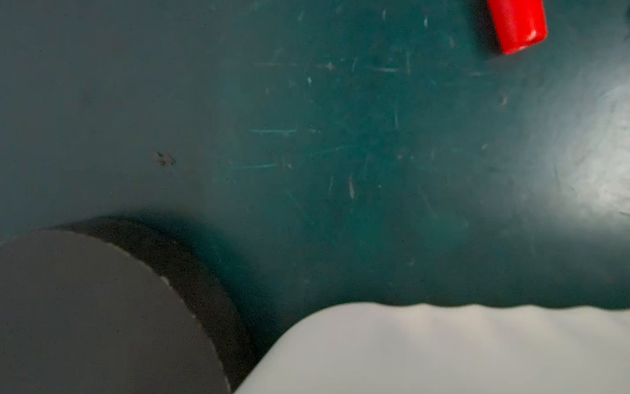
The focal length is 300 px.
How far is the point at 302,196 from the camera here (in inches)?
3.95

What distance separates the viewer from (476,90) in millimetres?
84

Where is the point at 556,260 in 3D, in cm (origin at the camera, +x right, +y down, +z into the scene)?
(7.4, 1.8, 8.3)

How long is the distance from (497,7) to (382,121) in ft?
0.139

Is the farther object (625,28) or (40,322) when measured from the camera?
(40,322)

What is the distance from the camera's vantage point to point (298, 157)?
0.099 m

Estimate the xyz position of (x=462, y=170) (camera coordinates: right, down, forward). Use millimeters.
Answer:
(46, -8, 87)

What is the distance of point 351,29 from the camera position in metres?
0.091

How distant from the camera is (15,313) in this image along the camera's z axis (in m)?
0.115

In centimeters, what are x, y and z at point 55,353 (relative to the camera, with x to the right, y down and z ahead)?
(-8.7, 5.0, 11.2)

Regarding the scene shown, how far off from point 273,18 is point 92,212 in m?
0.093

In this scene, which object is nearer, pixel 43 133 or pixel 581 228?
pixel 581 228

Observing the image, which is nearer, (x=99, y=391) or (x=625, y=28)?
(x=625, y=28)

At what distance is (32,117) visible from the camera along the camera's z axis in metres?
0.122

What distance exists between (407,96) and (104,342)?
12.3 centimetres

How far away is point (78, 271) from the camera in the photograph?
0.107 meters

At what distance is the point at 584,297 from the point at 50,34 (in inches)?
7.72

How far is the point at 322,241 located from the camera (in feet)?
0.329

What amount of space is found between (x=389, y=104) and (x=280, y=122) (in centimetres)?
3.5

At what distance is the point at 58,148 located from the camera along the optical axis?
0.121 meters

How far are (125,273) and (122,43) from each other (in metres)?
0.072
